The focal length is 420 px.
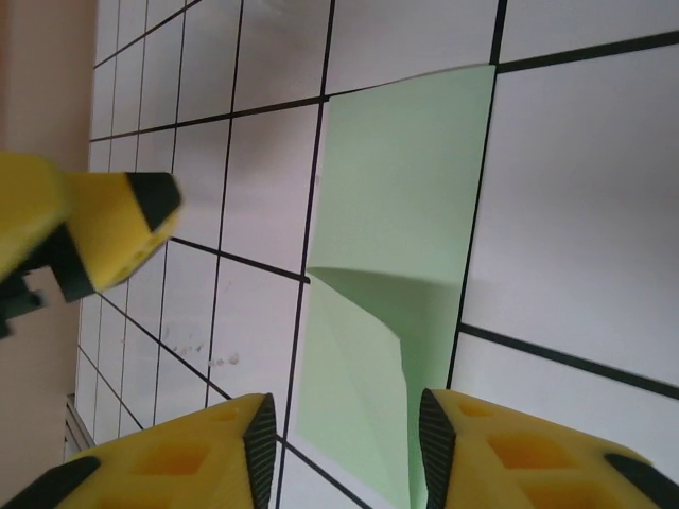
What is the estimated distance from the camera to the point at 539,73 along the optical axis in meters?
0.146

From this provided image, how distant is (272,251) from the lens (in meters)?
0.262

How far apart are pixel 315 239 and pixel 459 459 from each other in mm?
175

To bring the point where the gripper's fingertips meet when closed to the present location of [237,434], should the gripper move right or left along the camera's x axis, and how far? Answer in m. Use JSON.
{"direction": "left", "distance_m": 0.019}

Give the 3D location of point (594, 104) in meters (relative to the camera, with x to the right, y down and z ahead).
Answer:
(0.082, -0.050, 0.133)

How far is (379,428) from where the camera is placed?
0.197 m

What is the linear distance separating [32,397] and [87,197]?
2.006ft

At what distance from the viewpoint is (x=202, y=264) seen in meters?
0.331

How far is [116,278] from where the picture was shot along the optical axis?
192mm

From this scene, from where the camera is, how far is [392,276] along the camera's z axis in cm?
19.3

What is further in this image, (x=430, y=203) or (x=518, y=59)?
(x=430, y=203)

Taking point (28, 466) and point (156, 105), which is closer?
point (156, 105)

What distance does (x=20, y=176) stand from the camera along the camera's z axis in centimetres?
10.3

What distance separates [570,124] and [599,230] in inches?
1.45

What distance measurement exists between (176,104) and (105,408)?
1.270 feet

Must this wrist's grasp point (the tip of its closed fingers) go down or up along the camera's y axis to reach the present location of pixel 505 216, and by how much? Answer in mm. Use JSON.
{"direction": "up", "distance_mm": 50}

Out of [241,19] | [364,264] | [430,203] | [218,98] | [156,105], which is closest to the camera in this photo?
[430,203]

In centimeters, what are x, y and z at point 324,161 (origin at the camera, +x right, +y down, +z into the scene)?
(-0.8, -5.3, 22.8)

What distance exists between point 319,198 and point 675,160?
0.505ft

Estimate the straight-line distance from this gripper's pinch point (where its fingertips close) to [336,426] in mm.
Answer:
135

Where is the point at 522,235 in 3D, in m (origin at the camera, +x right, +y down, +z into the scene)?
(0.066, -0.008, 0.150)

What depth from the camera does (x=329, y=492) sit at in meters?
0.221

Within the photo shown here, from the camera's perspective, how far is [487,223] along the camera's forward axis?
159 mm

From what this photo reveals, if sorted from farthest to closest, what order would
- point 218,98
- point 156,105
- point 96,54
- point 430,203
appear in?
point 96,54 > point 156,105 > point 218,98 > point 430,203

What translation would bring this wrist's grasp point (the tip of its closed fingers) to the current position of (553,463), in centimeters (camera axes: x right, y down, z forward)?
(3.1, -0.3, -2.9)

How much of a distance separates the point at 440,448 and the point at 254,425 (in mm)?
34

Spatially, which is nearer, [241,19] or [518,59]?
[518,59]
